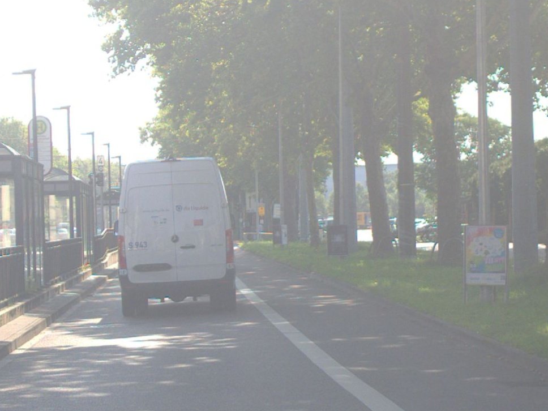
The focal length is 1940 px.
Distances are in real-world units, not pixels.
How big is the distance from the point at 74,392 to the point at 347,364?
3.80 meters

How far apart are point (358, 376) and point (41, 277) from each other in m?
16.7

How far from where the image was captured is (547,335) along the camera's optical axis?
2246 centimetres

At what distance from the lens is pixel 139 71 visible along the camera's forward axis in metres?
47.6

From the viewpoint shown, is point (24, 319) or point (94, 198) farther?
point (94, 198)

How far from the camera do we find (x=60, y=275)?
40057 millimetres

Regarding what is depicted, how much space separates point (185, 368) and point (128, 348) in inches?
159

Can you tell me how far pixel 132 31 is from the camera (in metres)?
50.3

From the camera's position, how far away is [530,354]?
66.4 feet

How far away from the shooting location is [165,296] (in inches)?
1293

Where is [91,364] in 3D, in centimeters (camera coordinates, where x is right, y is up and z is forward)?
(-203, -177, 2160)

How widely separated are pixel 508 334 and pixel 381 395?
6.27 metres

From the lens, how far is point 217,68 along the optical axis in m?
64.2

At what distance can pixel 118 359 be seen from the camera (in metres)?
22.6

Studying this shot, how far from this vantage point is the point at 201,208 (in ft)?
104

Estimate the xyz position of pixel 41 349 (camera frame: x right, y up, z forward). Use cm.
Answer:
(-307, -188, 2543)

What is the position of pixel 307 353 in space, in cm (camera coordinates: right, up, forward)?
(39, -171, 2255)

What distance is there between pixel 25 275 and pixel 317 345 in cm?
927

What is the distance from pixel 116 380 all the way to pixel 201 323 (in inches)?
405
